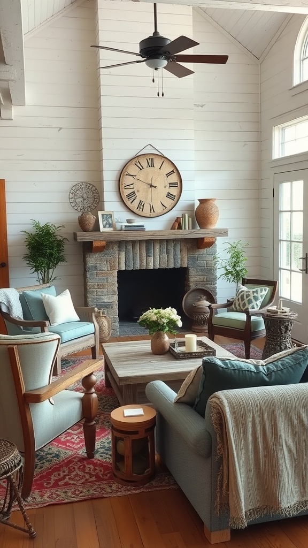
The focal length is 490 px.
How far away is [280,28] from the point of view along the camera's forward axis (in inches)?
244

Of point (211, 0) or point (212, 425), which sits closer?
point (212, 425)

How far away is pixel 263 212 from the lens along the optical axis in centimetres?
691

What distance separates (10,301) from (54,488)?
2.42 metres

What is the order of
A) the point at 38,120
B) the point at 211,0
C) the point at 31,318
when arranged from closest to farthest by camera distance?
the point at 211,0, the point at 31,318, the point at 38,120

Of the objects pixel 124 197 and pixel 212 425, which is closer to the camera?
pixel 212 425

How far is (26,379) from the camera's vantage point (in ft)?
8.49

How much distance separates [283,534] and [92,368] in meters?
1.40

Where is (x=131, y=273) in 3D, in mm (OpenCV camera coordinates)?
(-317, -11, 6848)

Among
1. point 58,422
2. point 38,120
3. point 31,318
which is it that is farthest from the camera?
point 38,120

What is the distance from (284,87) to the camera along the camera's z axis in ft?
20.2

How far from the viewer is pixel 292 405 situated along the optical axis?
7.30 feet

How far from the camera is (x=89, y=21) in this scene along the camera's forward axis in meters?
6.21

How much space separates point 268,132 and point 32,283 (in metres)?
3.74

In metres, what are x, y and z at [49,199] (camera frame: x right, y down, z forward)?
(-1.34, -0.95, 6.30)

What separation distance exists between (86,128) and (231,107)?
2028 millimetres

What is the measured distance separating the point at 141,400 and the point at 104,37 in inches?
177

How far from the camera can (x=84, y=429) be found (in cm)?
309

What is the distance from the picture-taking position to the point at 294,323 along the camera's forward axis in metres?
5.98

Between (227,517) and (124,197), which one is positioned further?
(124,197)

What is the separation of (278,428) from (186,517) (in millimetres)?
736

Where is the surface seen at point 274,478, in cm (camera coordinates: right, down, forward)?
(54, 91, 219)

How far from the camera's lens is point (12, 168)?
20.2 feet
